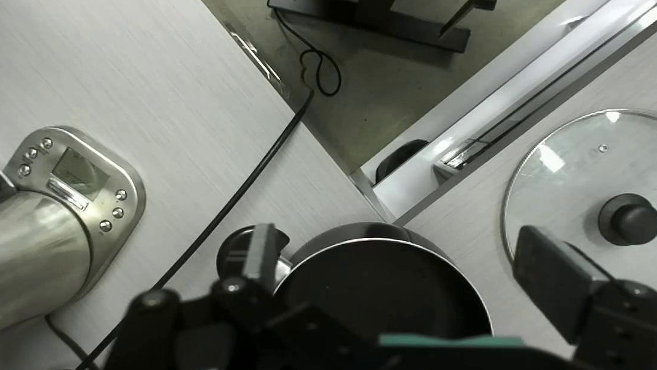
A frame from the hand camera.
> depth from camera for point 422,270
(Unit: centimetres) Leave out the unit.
55.8
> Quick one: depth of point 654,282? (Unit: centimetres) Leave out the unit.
55.9
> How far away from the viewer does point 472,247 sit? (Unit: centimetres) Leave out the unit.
56.8
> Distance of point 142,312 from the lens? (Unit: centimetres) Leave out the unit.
10.0
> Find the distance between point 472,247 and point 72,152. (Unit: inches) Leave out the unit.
20.3
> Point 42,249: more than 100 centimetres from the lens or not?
No
